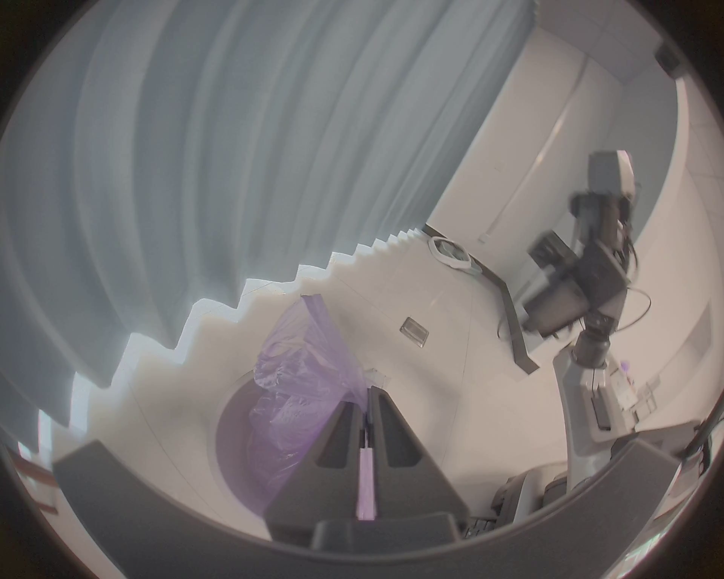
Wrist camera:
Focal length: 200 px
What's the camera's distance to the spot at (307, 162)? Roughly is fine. 401 millimeters
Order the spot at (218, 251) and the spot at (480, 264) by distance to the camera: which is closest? The spot at (218, 251)
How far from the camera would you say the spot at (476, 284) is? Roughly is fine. 1539 millimeters
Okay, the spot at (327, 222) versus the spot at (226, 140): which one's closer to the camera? The spot at (226, 140)
